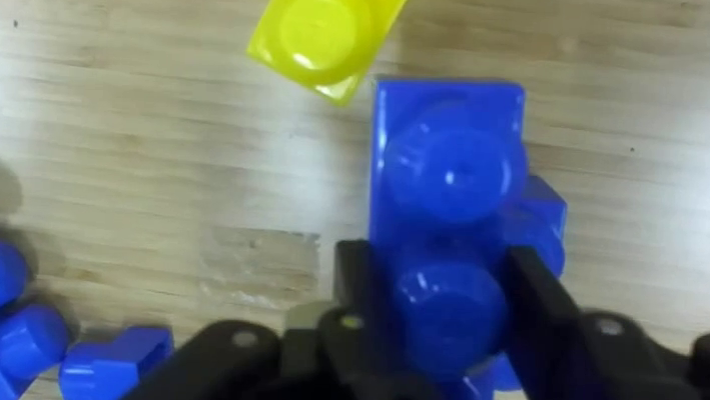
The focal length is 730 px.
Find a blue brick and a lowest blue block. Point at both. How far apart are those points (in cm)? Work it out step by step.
Blue brick: pixel (107, 366), depth ≈ 28.0 cm
Lowest blue block: pixel (461, 206), depth ≈ 14.7 cm
Gap across the image ≈ 12.5 cm
Depth gap = 28.0 − 14.7 = 13.3 cm
Straight-line distance = √(gap across the image² + depth gap²) = √(12.5² + 13.3²) = 18.3 cm
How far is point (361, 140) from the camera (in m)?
0.279
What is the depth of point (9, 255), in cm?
29.2
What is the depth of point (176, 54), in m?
0.278
